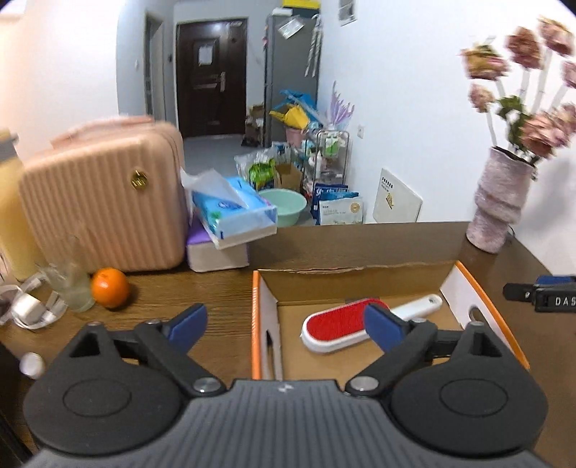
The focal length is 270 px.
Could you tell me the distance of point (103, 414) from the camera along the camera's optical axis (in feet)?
0.128

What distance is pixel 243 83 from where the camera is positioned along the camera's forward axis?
3.805 m

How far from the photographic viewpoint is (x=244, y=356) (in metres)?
0.314

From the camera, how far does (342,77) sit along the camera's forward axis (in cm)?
187.0

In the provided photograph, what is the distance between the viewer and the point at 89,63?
5.029ft

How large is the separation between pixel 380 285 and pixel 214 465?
1.268 feet

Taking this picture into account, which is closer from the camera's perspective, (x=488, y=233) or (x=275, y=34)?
(x=488, y=233)

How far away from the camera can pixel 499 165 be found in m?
0.426

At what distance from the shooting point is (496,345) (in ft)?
0.224

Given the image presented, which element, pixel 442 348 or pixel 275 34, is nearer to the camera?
pixel 442 348

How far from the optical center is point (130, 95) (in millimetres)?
2106

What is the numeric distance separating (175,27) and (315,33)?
2.594m

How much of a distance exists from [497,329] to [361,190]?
157.5cm

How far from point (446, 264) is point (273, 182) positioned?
83.85 inches

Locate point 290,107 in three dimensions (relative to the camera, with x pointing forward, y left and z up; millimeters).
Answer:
(2395, -33, 1291)

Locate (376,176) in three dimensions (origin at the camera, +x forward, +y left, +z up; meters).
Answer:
(1.530, -0.541, 0.382)

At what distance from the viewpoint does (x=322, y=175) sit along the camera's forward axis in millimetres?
2007

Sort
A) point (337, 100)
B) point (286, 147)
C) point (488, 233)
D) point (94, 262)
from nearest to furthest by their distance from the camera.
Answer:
point (94, 262) → point (488, 233) → point (337, 100) → point (286, 147)

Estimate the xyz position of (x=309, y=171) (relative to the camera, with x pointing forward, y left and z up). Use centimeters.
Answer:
(211.0, -17.7, 54.8)

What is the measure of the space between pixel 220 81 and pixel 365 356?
4.517 meters

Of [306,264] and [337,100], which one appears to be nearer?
[306,264]

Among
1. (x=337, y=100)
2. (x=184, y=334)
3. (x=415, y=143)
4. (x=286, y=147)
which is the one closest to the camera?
(x=184, y=334)

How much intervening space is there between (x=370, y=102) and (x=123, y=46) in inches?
90.48
